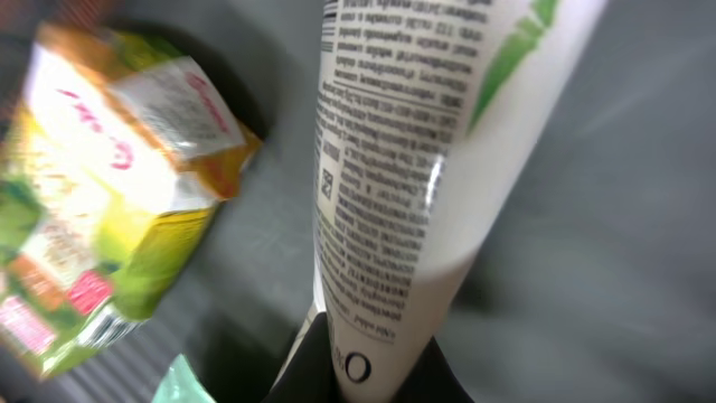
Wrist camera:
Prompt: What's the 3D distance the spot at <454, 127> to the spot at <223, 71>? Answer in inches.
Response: 4

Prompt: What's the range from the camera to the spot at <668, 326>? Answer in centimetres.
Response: 12

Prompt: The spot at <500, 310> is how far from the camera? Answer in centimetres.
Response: 14

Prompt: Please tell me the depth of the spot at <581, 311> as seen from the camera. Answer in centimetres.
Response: 13

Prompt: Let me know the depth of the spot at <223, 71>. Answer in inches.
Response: 5

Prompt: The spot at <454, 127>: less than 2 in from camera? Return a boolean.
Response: false

